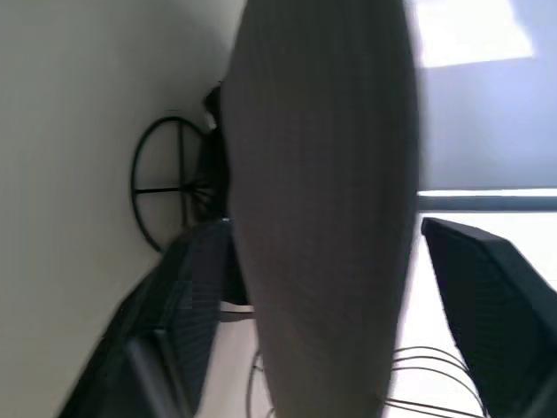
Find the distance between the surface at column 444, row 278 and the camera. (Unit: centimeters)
8.9 cm

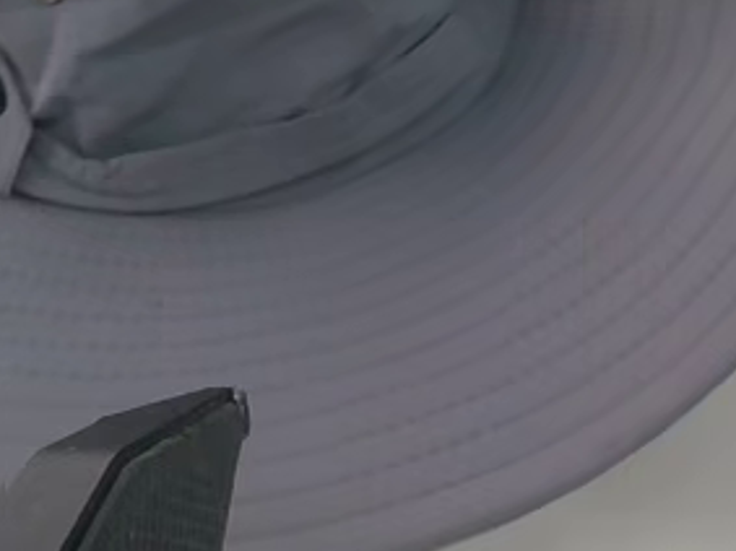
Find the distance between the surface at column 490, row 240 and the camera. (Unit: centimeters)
22.4 cm

